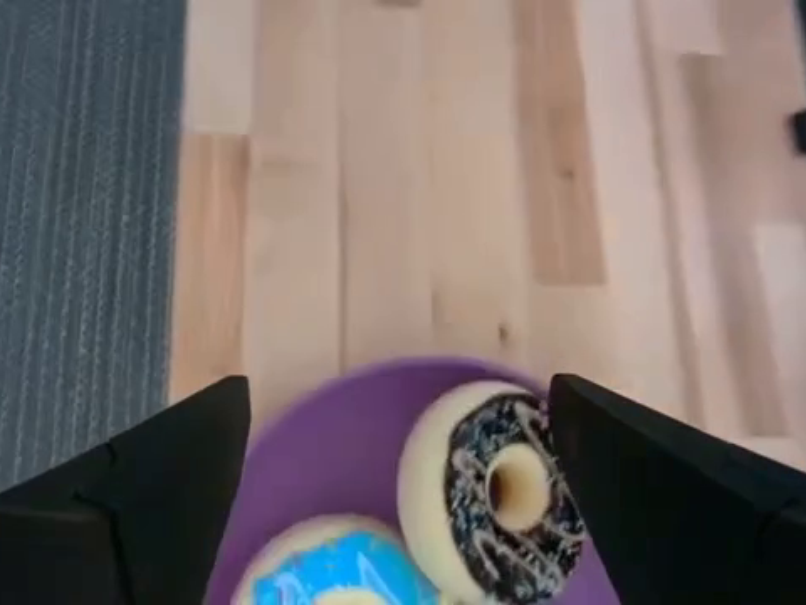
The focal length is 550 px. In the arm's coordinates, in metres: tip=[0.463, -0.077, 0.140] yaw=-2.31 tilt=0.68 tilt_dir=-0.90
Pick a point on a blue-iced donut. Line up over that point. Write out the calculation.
Blue-iced donut: pixel (326, 577)
Where the gripper would land: (345, 448)
Offset right in the picture ≈ -0.008 m
Offset up in the picture ≈ -0.045 m
Picture right, in the arm's axes = (cos(yaw), sin(yaw)) = (cos(-2.31), sin(-2.31)) = (-0.674, -0.739)
Picture up, in the arm's axes = (-sin(yaw), cos(yaw)) = (0.739, -0.674)
Move = offset right · picture right + offset up · picture up = -0.008 · (-0.674, -0.739) + (-0.045) · (0.739, -0.674) = (-0.028, 0.036) m
Target = tip + move = (0.463, -0.077) + (-0.028, 0.036) = (0.435, -0.041) m
Distance to move = √((-0.028)² + 0.036²) = 0.046 m
Lined up already (within 0.02 m)? 0.046 ≥ 0.02, so no
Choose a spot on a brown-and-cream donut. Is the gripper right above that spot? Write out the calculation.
Brown-and-cream donut: pixel (494, 493)
Where the gripper would land: (345, 448)
Offset right in the picture ≈ 0.052 m
Offset up in the picture ≈ -0.017 m
Picture right, in the arm's axes = (cos(yaw), sin(yaw)) = (cos(-2.31), sin(-2.31)) = (-0.674, -0.739)
Picture up, in the arm's axes = (-sin(yaw), cos(yaw)) = (0.739, -0.674)
Move = offset right · picture right + offset up · picture up = 0.052 · (-0.674, -0.739) + (-0.017) · (0.739, -0.674) = (-0.048, -0.027) m
Target = tip + move = (0.463, -0.077) + (-0.048, -0.027) = (0.415, -0.104) m
Distance to move = √((-0.048)² + (-0.027)²) = 0.055 m
Lined up (within 0.02 m)? 0.055 ≥ 0.02, so no
